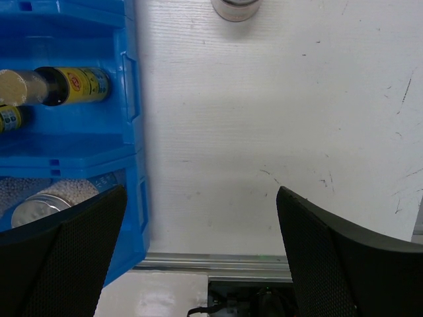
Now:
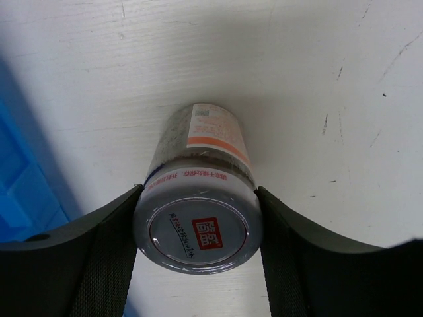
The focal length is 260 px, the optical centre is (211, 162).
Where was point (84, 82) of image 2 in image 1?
out of view
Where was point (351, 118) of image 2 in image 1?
out of view
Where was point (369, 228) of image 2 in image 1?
[346, 94]
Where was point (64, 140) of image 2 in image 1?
out of view
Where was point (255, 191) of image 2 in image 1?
on the gripper
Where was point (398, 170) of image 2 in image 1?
[362, 37]
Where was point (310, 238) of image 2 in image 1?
on the gripper
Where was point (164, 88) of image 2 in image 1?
out of view
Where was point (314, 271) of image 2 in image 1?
on the gripper
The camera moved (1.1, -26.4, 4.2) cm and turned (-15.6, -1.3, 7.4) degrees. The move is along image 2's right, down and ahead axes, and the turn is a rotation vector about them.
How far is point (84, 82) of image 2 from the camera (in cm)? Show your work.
Same point in image 1: out of view, so can't triangulate
Depth ~ 17.5 cm
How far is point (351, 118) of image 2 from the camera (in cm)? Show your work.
Same point in image 1: out of view, so can't triangulate
Depth ~ 18.9 cm
